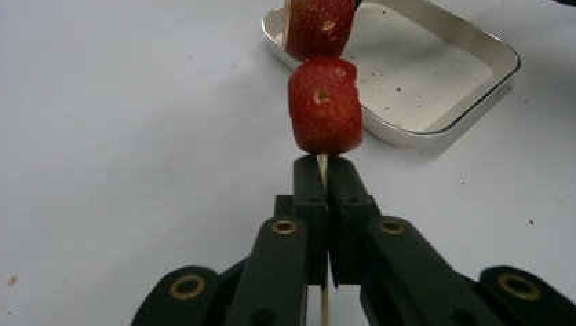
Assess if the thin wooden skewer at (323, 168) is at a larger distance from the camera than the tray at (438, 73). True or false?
false

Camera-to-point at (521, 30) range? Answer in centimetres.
27.9 centimeters

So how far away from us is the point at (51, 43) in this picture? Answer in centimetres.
20.3 centimeters

